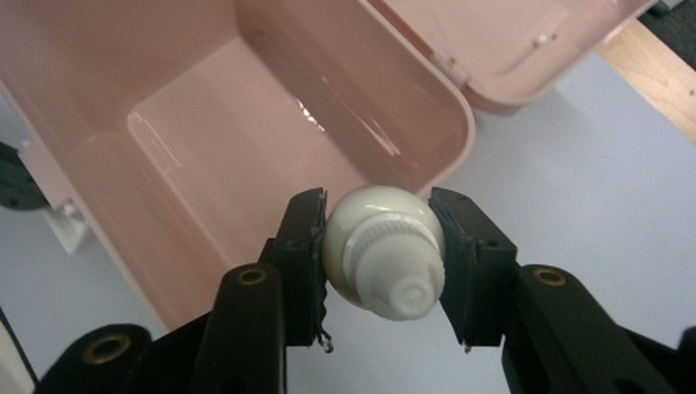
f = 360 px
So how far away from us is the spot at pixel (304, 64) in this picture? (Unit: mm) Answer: approximately 294 millimetres
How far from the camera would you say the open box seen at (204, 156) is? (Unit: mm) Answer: approximately 283 millimetres
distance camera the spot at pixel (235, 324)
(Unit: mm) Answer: approximately 57 millimetres
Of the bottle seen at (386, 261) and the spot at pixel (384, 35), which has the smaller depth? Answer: the bottle seen at (386, 261)
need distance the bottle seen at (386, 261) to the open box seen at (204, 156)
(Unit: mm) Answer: approximately 247 millimetres
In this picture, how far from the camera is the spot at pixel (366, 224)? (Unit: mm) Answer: approximately 80 millimetres
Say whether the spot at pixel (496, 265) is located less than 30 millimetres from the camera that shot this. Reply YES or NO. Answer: NO
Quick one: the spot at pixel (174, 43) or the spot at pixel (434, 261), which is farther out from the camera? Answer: the spot at pixel (174, 43)
